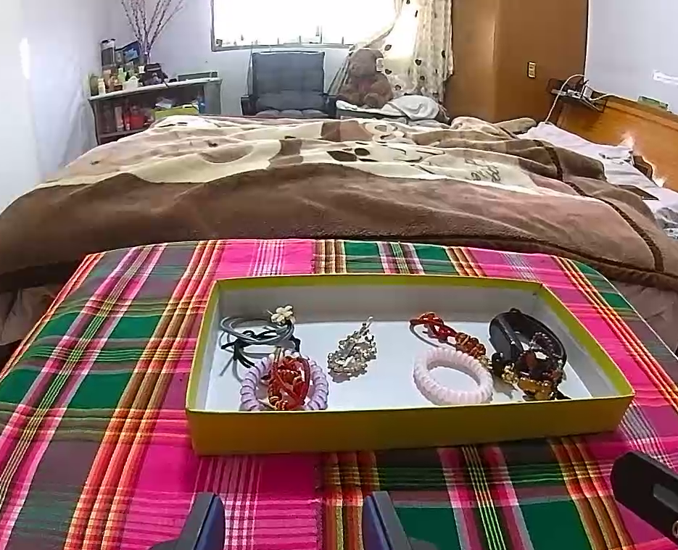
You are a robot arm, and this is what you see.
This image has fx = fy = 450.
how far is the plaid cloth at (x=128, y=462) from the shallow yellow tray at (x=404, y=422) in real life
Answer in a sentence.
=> distance from the shallow yellow tray at (x=404, y=422) to the plaid cloth at (x=128, y=462) is roughly 15.3 cm
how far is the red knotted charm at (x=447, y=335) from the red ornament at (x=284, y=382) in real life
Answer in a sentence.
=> distance from the red ornament at (x=284, y=382) to the red knotted charm at (x=447, y=335) is roughly 13.7 cm
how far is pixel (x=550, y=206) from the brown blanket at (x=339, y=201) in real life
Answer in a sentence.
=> distance from the brown blanket at (x=339, y=201) to pixel (x=550, y=206) is roughly 49.1 cm
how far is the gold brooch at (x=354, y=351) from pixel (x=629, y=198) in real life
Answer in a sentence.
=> distance from pixel (x=629, y=198) to the gold brooch at (x=354, y=351) is roughly 125.9 cm
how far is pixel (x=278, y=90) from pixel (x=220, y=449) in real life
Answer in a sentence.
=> distance from pixel (x=220, y=449) to pixel (x=278, y=90) is roughly 281.0 cm
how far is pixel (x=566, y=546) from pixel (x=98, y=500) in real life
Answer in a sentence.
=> distance from pixel (x=98, y=500) to pixel (x=566, y=546) is roughly 24.9 cm
